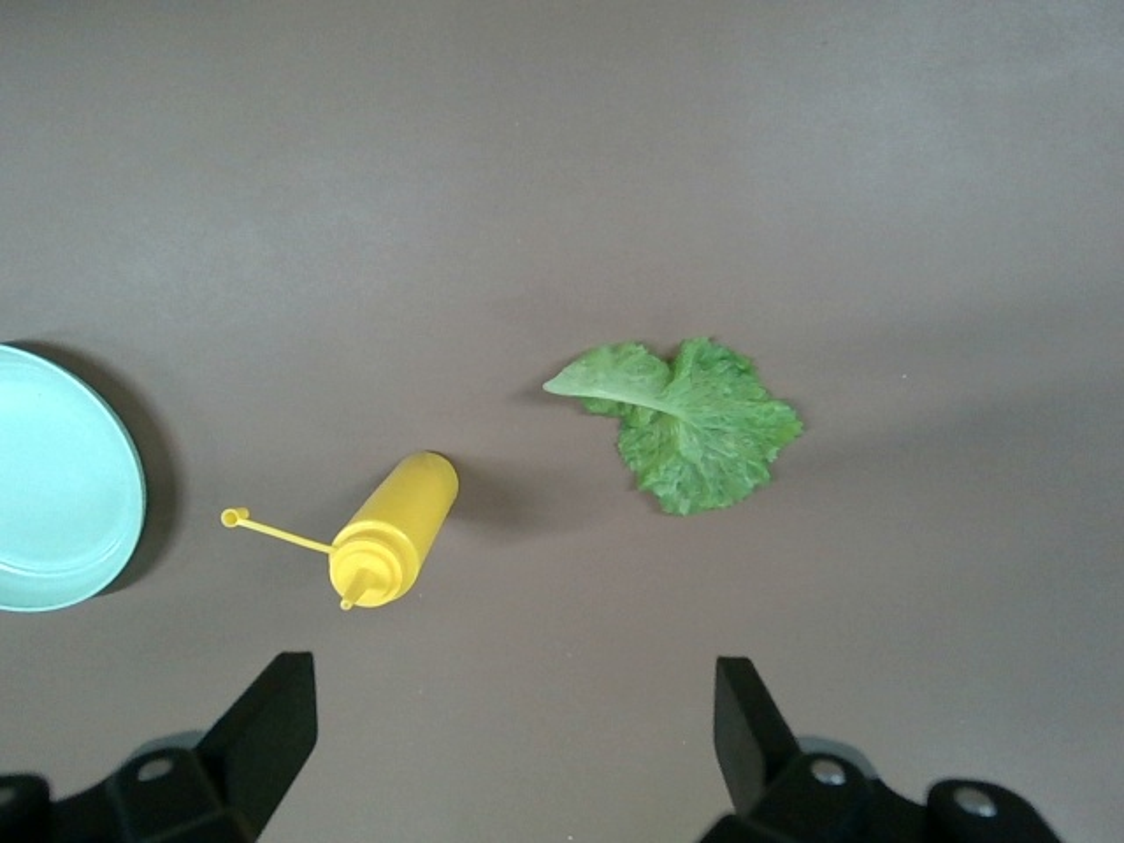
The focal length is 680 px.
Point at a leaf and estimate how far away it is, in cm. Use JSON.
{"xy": [705, 431], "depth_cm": 45.8}
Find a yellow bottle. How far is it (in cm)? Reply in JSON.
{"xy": [376, 554], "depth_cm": 34.7}
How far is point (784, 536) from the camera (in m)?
0.493
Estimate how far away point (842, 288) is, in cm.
45.2
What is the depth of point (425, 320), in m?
0.464
